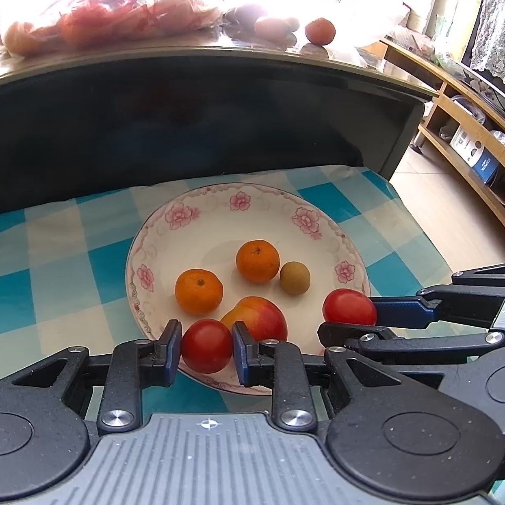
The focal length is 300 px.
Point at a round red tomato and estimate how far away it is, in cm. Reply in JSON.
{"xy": [206, 345], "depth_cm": 13.6}
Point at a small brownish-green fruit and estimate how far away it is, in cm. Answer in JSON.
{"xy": [295, 278], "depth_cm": 22.3}
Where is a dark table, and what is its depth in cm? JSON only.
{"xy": [168, 105], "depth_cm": 23.4}
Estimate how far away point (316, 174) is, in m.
0.336
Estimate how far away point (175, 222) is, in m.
0.248
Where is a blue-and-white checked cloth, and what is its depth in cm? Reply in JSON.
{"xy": [6, 276], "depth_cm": 22.2}
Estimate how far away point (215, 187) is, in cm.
26.2
